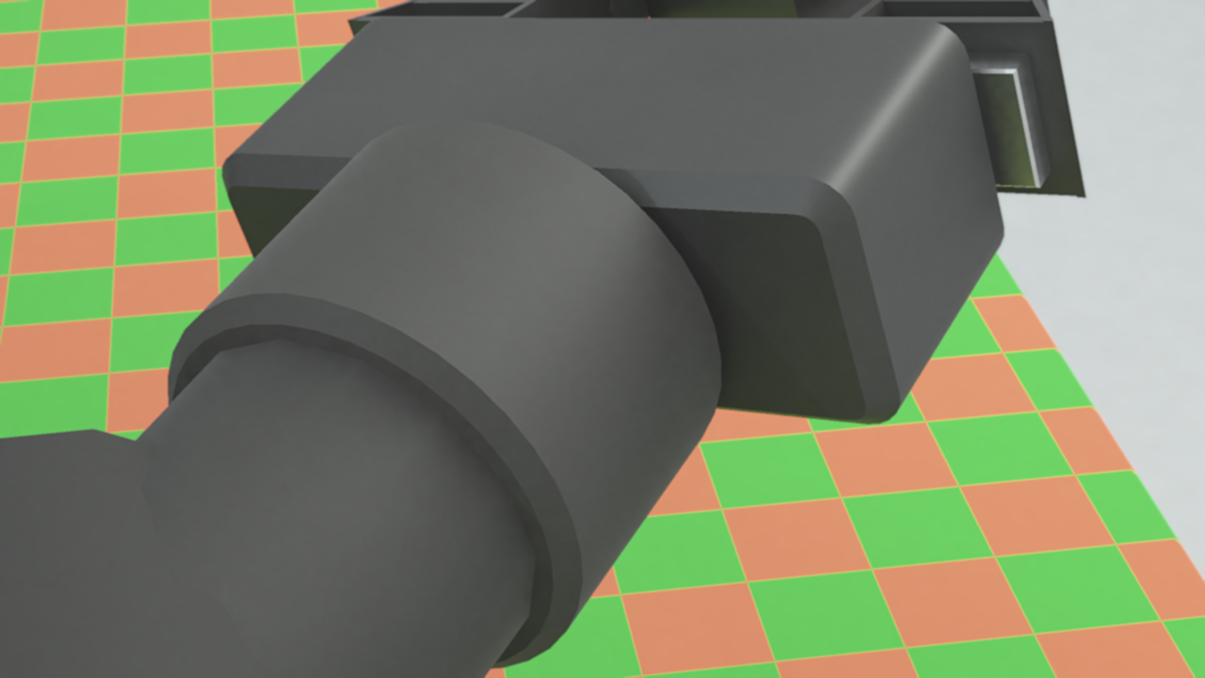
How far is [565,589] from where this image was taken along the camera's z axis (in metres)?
0.324

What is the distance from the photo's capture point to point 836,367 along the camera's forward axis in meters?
0.344

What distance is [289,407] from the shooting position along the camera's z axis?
30.6cm

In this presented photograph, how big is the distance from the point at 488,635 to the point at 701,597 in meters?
0.249

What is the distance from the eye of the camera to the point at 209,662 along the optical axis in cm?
27.2

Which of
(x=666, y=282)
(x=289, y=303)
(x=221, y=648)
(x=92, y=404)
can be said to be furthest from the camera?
(x=92, y=404)

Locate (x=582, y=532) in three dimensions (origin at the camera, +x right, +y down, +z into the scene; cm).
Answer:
(-0.3, 2.7, 32.0)

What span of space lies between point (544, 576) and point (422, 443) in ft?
0.095

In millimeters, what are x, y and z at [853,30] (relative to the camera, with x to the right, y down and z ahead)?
(39, -48, 361)

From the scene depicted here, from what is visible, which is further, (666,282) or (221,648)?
(666,282)

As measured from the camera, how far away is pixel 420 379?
0.309 meters

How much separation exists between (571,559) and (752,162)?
0.063 meters

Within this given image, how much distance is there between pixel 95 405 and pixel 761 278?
338 mm

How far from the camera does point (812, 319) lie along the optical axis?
340mm

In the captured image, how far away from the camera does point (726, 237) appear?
33.8 cm

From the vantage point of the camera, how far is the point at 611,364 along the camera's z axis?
32.6cm

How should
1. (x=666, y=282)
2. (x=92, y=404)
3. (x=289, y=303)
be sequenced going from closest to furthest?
(x=289, y=303) < (x=666, y=282) < (x=92, y=404)

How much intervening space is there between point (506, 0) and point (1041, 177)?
0.108 metres

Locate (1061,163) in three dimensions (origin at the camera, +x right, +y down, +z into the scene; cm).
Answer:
(7.4, -2.8, 37.5)

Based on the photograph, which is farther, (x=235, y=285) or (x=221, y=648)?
(x=235, y=285)

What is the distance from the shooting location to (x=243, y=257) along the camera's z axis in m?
0.707

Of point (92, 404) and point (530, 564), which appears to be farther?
point (92, 404)

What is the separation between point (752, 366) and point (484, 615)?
65 mm
